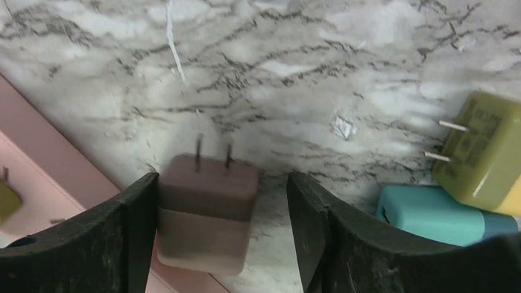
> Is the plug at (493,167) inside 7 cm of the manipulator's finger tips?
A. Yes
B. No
B
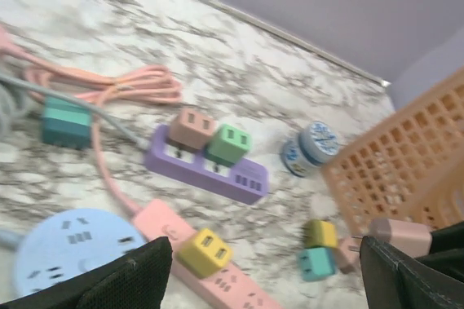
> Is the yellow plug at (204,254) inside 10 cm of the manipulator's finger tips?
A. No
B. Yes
A
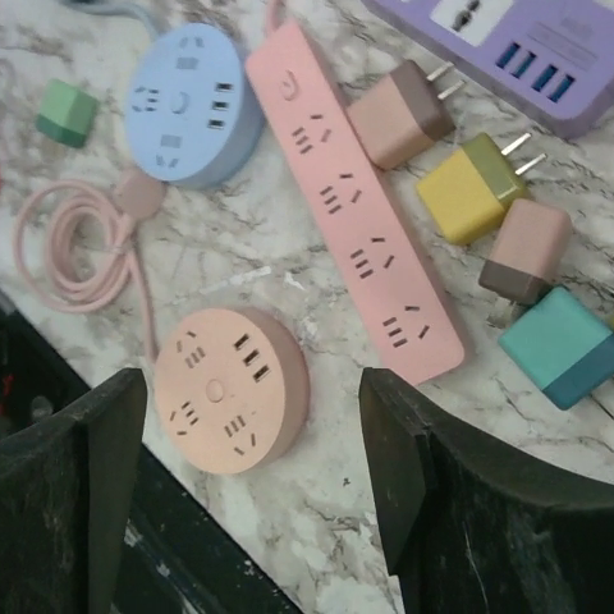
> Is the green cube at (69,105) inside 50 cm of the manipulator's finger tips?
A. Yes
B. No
A
